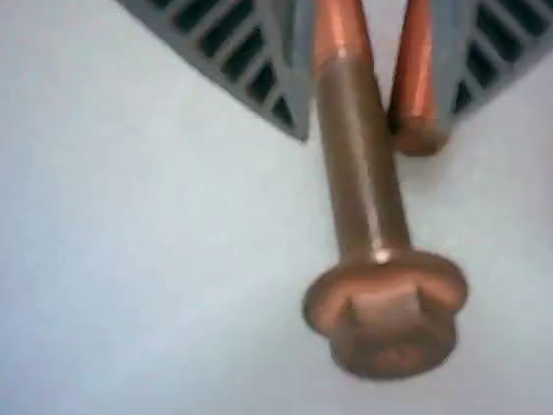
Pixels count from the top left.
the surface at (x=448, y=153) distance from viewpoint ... 129 millimeters
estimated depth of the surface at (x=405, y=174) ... 134 millimeters
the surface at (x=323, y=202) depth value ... 141 millimeters
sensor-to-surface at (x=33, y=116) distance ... 130 millimeters
